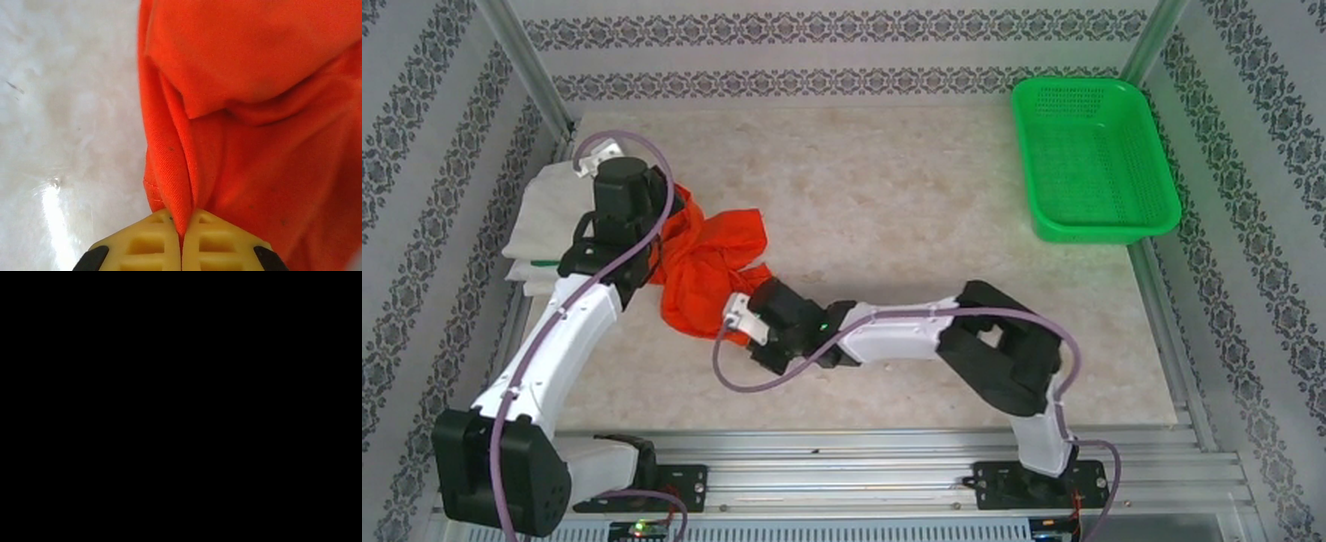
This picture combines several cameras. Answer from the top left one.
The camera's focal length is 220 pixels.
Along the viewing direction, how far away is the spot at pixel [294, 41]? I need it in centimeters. About 10.8cm
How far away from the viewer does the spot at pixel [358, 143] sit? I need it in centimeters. About 12.7cm
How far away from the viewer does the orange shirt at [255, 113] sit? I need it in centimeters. About 12.5cm
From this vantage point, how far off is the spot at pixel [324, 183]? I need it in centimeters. About 12.2cm
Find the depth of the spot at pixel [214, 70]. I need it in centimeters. About 10.5cm
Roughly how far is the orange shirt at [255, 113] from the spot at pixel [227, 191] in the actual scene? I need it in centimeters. About 4.6cm
